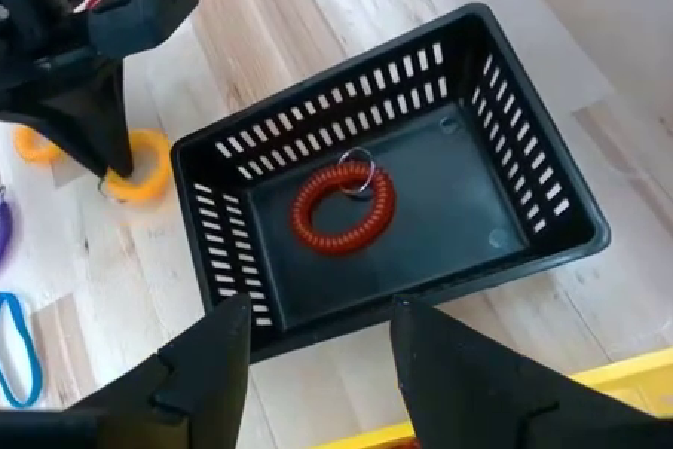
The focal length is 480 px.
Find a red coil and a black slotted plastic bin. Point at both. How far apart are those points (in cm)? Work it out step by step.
Red coil: at (342, 208), depth ≈ 25.4 cm
Black slotted plastic bin: at (394, 229), depth ≈ 24.3 cm
Difference across the image ≈ 2.7 cm
Depth difference = 25.4 - 24.3 = 1.1 cm
Total distance = √(difference across the image² + depth difference²) = √(2.7² + 1.1²) = 2.9 cm
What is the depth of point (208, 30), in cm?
31.8
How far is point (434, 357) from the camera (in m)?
0.081
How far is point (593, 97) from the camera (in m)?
0.227
